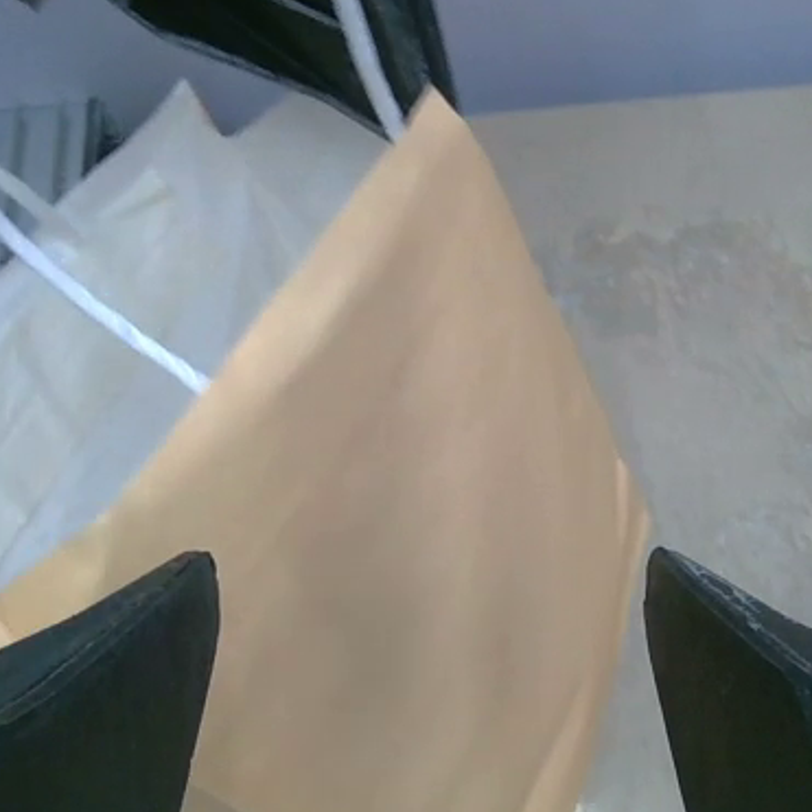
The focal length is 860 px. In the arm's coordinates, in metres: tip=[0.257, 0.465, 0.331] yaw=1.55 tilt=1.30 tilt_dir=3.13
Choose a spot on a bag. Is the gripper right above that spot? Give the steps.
Bag: pixel (377, 585)
Going straight down, the gripper lands at: (437, 682)
Offset right in the picture ≈ -0.014 m
Offset up in the picture ≈ 0.017 m
Picture right, in the arm's axes = (cos(yaw), sin(yaw)) = (cos(1.55), sin(1.55)) = (0.021, 1.000)
Picture up, in the arm's axes = (-sin(yaw), cos(yaw)) = (-1.000, 0.021)
Move = offset right * picture right + offset up * picture up = -0.014 * (0.021, 1.000) + 0.017 * (-1.000, 0.021) = (-0.017, -0.014) m
Target = tip + move = (0.257, 0.465) + (-0.017, -0.014) = (0.240, 0.451) m
Length of the move = sqrt((-0.017)^2 + (-0.014)^2) = 0.022 m
Lined up (within 0.02 m)? 0.022 >= 0.02, so no
